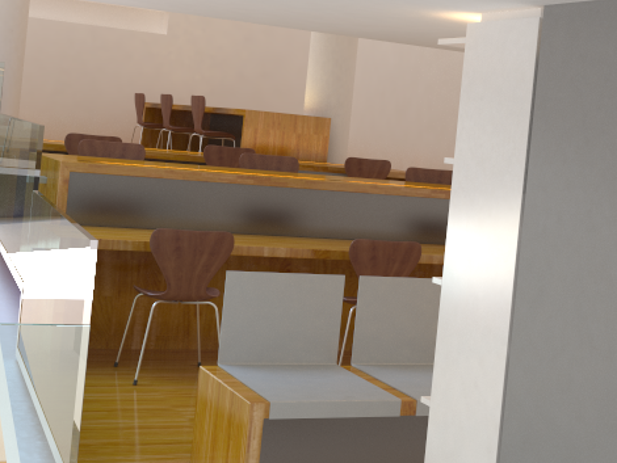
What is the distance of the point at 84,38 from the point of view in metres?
12.5

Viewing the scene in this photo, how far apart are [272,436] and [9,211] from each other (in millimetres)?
3218

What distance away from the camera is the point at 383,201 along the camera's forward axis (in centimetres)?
650

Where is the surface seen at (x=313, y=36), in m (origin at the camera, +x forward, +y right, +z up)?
(10.27, 0.04, 1.74)

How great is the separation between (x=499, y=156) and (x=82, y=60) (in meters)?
10.2

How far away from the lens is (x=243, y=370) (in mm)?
4091

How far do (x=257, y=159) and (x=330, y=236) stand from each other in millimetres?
968

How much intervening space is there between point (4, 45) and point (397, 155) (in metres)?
4.28

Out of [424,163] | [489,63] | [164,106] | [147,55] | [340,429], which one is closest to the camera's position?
[489,63]

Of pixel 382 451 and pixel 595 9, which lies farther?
pixel 382 451

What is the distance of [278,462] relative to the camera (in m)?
4.26

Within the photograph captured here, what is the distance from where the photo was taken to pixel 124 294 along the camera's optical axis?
5941mm

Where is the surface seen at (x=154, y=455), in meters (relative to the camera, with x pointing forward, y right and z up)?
(4.20, -0.54, -0.78)

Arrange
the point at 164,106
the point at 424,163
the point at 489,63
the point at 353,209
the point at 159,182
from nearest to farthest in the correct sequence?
1. the point at 489,63
2. the point at 159,182
3. the point at 353,209
4. the point at 164,106
5. the point at 424,163

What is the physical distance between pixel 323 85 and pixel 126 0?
6515 mm

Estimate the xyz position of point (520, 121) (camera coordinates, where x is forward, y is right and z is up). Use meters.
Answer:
(2.83, 0.52, 0.27)

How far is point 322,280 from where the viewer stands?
4277 mm

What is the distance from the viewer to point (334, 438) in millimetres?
4340

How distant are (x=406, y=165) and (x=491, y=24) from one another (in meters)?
9.30

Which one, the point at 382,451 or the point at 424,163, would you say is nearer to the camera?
the point at 382,451

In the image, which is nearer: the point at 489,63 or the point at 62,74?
the point at 489,63

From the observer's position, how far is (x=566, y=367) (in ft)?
8.57

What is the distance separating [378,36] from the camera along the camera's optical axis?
13.5 ft
